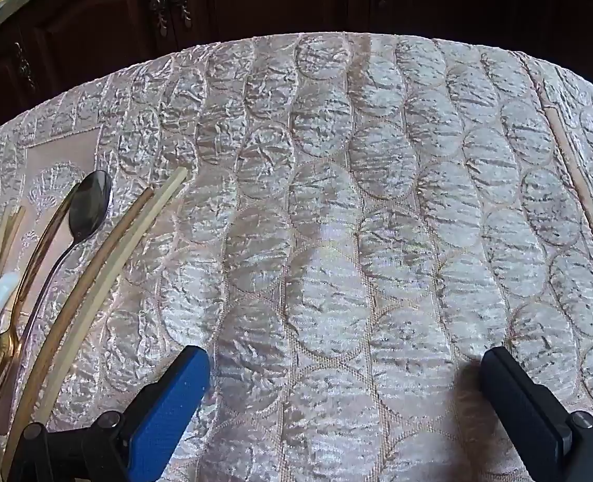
Looking through the camera, pixel (x=135, y=103) is about 20 cm away.
Taking depth into account, pixel (x=135, y=103) and pixel (x=467, y=139) are 22 cm apart.
The depth of pixel (x=311, y=109) is 17 cm.
The estimated distance from pixel (x=311, y=109) to pixel (x=540, y=46) is 71 cm.
Between pixel (x=465, y=417) and pixel (x=198, y=204), the more distant from the lens is pixel (x=198, y=204).
